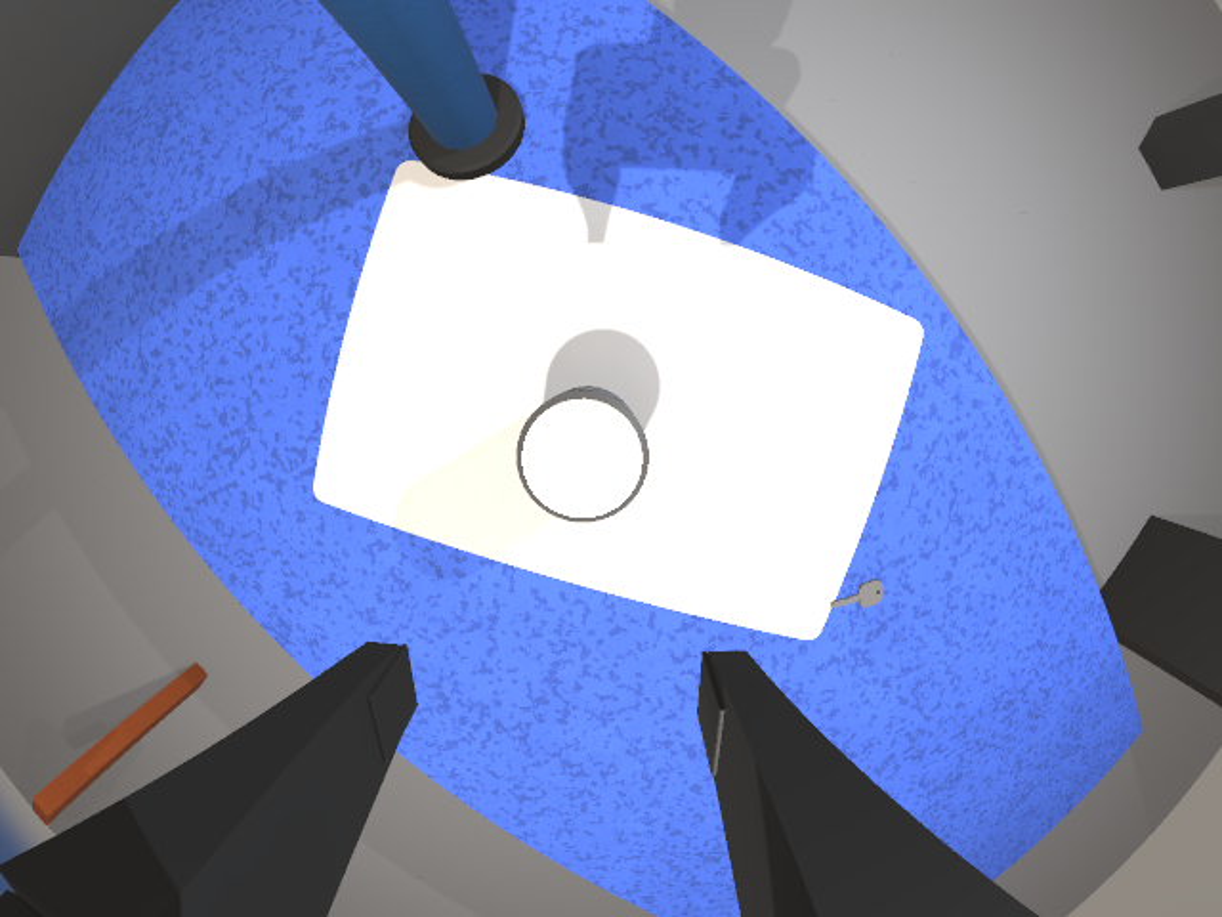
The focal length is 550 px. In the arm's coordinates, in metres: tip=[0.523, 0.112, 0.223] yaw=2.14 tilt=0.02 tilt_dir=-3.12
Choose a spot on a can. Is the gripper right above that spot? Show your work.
Can: at (583, 455)
Spot straight below the gripper: (587, 469)
Error right in the picture ~ -0.002 m
Error up in the picture ~ 0.008 m
Picture right, in the arm's axes = (cos(yaw), sin(yaw)) = (cos(2.14), sin(2.14)) = (-0.539, 0.842)
Picture up, in the arm's axes = (-sin(yaw), cos(yaw)) = (-0.842, -0.539)
Move = error right * picture right + error up * picture up = -0.002 * (-0.539, 0.842) + 0.008 * (-0.842, -0.539) = (-0.006, -0.006) m
Goal = tip + move = (0.523, 0.112) + (-0.006, -0.006) = (0.517, 0.106) m
Length of the move = sqrt((-0.006)**2 + (-0.006)**2) = 0.008 m
Lined up (within 0.02 m)? 0.008 < 0.02, so yes
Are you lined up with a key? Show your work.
Key: at (863, 595)
Spot straight below the gripper: (587, 469)
Error right in the picture ~ 0.233 m
Error up in the picture ~ -0.129 m
Picture right, in the arm's axes = (cos(yaw), sin(yaw)) = (cos(2.14), sin(2.14)) = (-0.539, 0.842)
Picture up, in the arm's axes = (-sin(yaw), cos(yaw)) = (-0.842, -0.539)
Move = error right * picture right + error up * picture up = 0.233 * (-0.539, 0.842) + (-0.129) * (-0.842, -0.539) = (-0.017, 0.266) m
Goal = tip + move = (0.523, 0.112) + (-0.017, 0.266) = (0.506, 0.378) m
Length of the move = sqrt((-0.017)**2 + 0.266**2) = 0.267 m
Lined up (within 0.02 m)? 0.267 >= 0.02, so no
